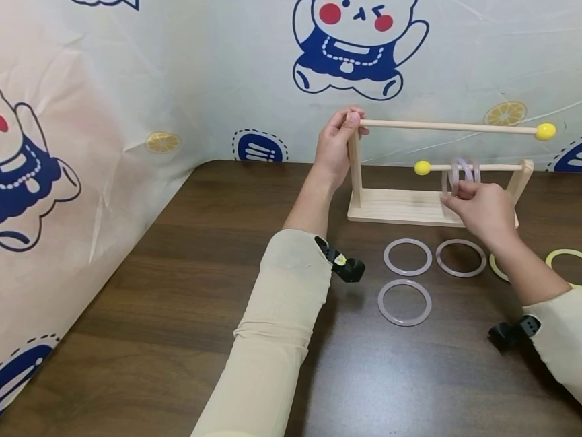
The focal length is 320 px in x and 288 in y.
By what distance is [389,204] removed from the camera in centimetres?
53.6

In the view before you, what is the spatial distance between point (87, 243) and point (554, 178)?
0.81 meters

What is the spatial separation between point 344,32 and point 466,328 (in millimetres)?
471

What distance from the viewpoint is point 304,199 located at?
393mm

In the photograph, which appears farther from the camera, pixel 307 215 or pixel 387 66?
pixel 387 66

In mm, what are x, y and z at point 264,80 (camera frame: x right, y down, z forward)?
(-43, -256, 542)

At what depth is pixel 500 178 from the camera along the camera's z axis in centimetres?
53.4

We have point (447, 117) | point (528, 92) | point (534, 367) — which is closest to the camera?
point (534, 367)

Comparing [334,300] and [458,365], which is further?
[334,300]

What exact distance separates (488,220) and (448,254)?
124 millimetres

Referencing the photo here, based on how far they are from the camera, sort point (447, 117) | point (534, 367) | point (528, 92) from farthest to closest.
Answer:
point (447, 117)
point (528, 92)
point (534, 367)

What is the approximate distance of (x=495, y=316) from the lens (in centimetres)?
37.6

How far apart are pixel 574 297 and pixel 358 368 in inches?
9.87

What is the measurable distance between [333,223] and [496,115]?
0.34m

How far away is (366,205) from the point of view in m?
0.54

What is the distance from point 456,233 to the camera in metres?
0.47

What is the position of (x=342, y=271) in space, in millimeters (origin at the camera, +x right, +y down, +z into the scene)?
(62, 70, 372)

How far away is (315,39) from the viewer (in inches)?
17.64

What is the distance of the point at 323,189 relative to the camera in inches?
15.85

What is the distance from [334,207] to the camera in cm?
58.2

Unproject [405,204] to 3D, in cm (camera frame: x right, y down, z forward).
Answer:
(20.1, -2.6, 53.0)

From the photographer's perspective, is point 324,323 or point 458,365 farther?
point 324,323

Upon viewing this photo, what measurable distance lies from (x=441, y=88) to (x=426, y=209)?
216 mm
